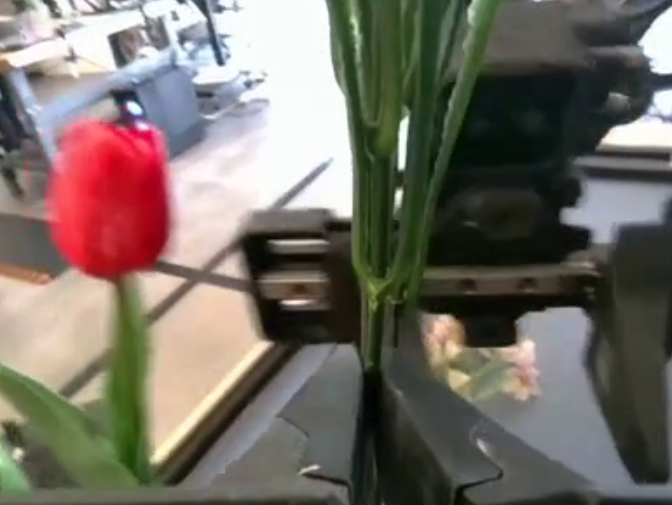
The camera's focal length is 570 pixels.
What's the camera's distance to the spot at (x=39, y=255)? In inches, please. I'd say 107.4 in.
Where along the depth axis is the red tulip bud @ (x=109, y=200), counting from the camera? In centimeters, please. Close to 15.4 cm.
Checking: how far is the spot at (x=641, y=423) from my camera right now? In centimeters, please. The depth is 15.1 cm.
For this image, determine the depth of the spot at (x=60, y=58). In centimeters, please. I'd say 329.1 cm.
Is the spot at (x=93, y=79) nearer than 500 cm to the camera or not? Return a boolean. True
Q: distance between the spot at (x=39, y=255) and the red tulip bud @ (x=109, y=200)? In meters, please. Just about 2.933 m.
